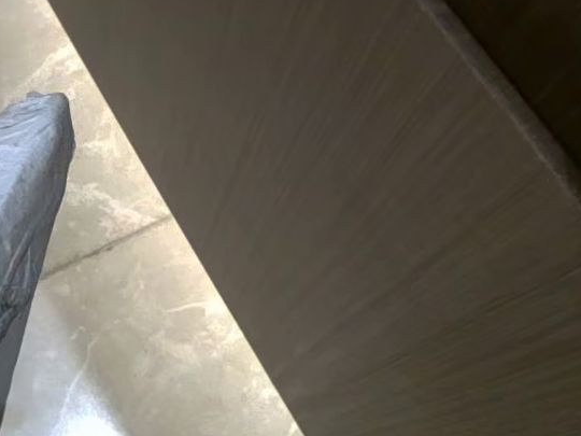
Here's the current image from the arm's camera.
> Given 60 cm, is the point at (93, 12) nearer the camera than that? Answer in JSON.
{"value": true}
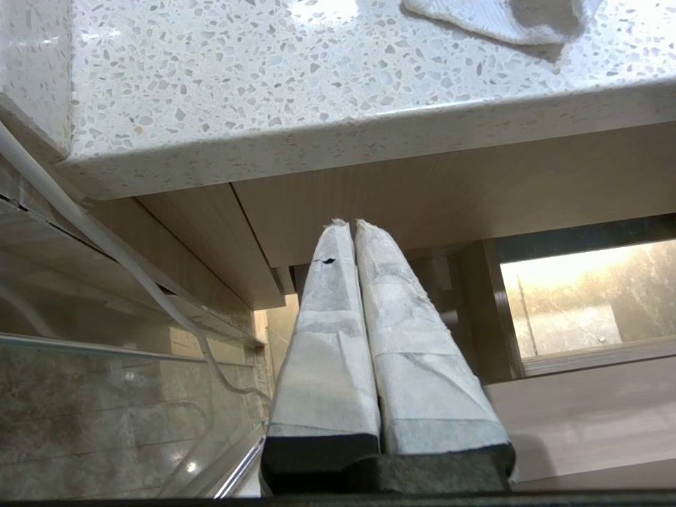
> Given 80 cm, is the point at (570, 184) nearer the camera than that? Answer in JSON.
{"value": true}
